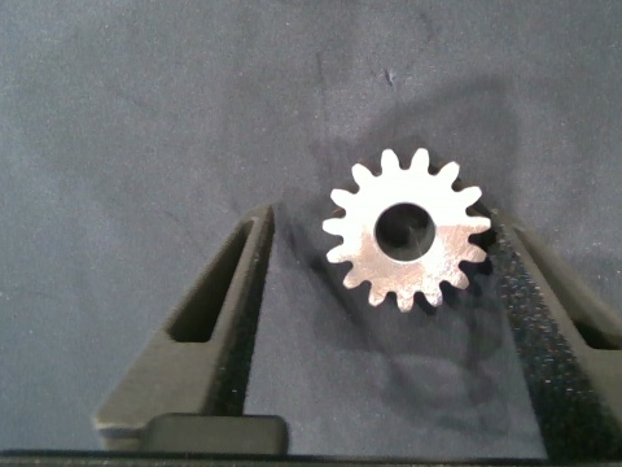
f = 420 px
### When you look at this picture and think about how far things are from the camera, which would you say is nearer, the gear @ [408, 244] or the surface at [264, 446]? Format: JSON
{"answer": "surface at [264, 446]"}

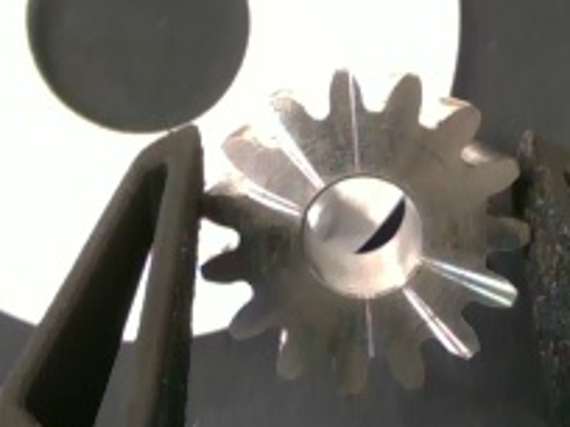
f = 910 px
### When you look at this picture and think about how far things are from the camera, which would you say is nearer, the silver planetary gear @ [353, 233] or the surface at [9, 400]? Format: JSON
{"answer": "surface at [9, 400]"}

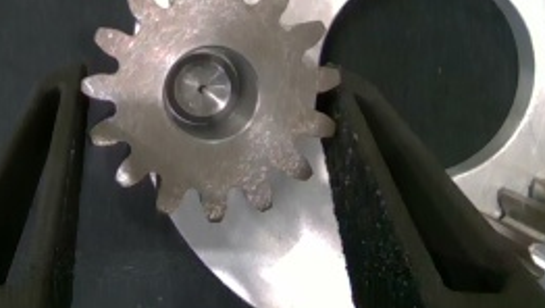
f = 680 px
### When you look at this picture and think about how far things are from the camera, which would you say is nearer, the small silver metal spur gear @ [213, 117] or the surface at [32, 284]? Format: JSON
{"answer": "surface at [32, 284]"}

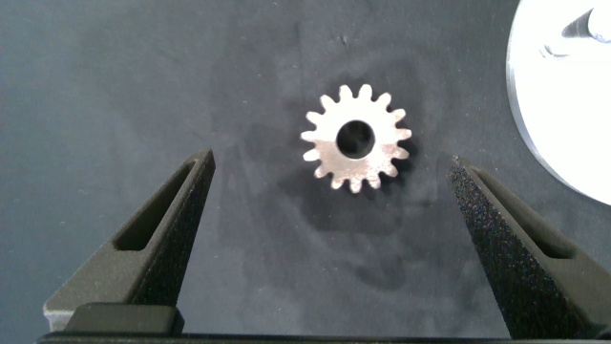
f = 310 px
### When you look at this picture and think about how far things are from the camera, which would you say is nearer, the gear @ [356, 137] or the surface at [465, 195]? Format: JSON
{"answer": "surface at [465, 195]"}

